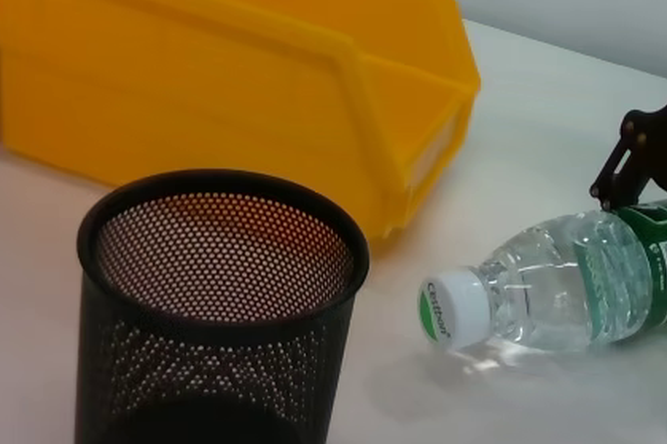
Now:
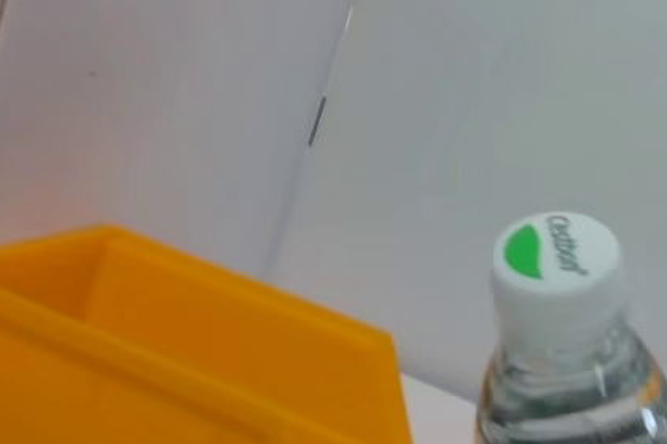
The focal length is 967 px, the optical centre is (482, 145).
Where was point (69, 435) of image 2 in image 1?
[147, 78]
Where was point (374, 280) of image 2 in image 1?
out of view
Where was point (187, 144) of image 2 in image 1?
out of view
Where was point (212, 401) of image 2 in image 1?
[279, 34]
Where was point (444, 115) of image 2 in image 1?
out of view
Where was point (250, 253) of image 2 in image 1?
out of view
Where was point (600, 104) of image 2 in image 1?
out of view
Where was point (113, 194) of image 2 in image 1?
out of view
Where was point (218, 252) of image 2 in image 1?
out of view
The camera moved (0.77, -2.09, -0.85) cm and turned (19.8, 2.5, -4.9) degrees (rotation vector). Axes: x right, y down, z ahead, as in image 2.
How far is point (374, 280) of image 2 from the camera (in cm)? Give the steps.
Same point in image 1: out of view, so can't triangulate
Depth ≈ 82.7 cm
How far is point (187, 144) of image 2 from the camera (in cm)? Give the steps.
Same point in image 1: out of view, so can't triangulate
Depth ≈ 62.4 cm
